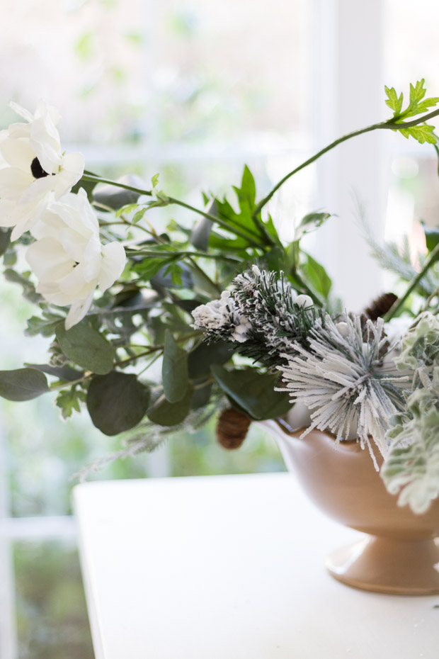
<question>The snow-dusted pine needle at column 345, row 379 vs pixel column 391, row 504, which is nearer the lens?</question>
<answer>the snow-dusted pine needle at column 345, row 379</answer>
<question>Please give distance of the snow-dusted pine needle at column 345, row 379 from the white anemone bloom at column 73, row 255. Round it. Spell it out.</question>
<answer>twenty-one centimetres</answer>
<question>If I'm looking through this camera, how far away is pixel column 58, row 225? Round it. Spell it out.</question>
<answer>seventy-eight centimetres</answer>
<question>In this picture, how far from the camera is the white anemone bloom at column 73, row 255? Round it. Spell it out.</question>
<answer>seventy-seven centimetres</answer>
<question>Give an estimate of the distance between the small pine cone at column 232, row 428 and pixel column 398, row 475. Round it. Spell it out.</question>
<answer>thirty-one centimetres</answer>
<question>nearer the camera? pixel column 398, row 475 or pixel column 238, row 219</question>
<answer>pixel column 398, row 475</answer>
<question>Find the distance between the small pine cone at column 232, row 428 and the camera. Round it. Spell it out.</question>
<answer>ninety-six centimetres</answer>
